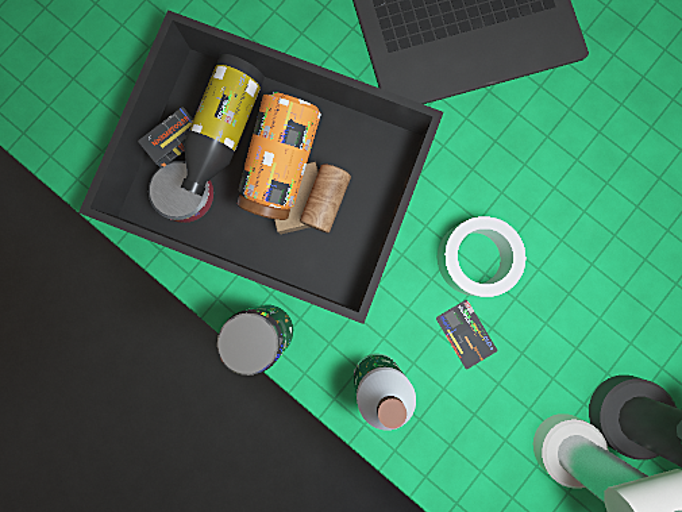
<question>how far away is the jar at [254, 339] from the surface at [162, 438]
(in mm) Roughly is fine. Answer in a sentence.</question>
<answer>The vector from the surface at [162, 438] to the jar at [254, 339] has a length of 1171 millimeters.</answer>
<question>Can you tell how far the surface at [81, 289] is from the camera in mm? Roughly is fine. Answer in a sentence.</question>
<answer>From the lens, the surface at [81, 289] is about 1445 millimeters away.</answer>
<question>which of the cylinder at [326, 197] and the surface at [270, 87] does the camera see from farther away
Answer in a sentence.</question>
<answer>From the camera's viewpoint, the farther of the cylinder at [326, 197] and the surface at [270, 87] is the surface at [270, 87].</answer>
